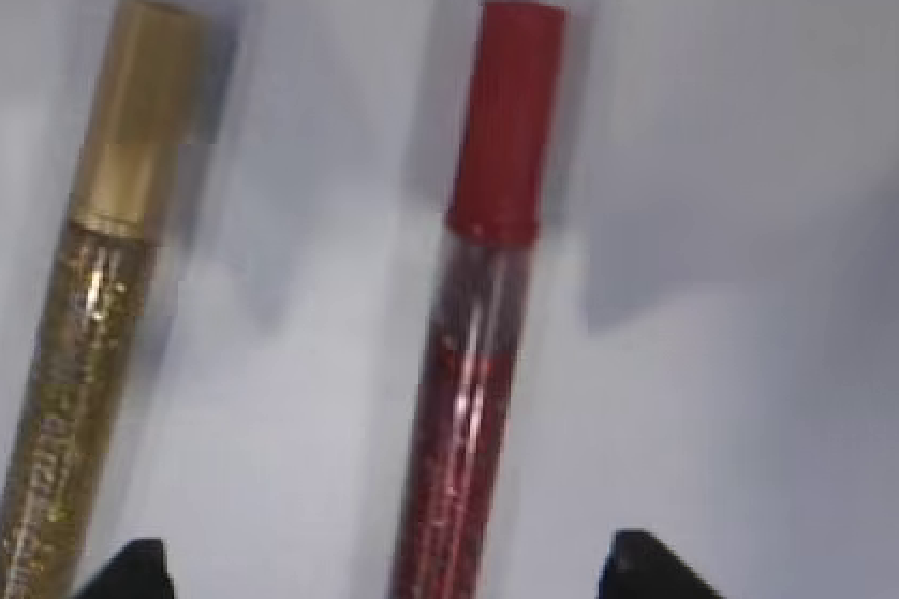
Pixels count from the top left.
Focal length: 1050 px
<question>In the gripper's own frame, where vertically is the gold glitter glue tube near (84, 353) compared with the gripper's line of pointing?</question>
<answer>Up by 0.6 centimeters.</answer>
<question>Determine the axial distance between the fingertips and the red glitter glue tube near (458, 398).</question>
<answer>4.1 centimeters.</answer>
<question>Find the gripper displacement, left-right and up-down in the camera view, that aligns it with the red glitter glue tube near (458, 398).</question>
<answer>Right by 1.3 centimeters, up by 0.0 centimeters.</answer>
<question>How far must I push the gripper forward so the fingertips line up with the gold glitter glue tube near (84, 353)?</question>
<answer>4.6 centimeters.</answer>
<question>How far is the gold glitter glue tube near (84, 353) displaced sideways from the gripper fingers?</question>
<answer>Left by 4.4 centimeters.</answer>
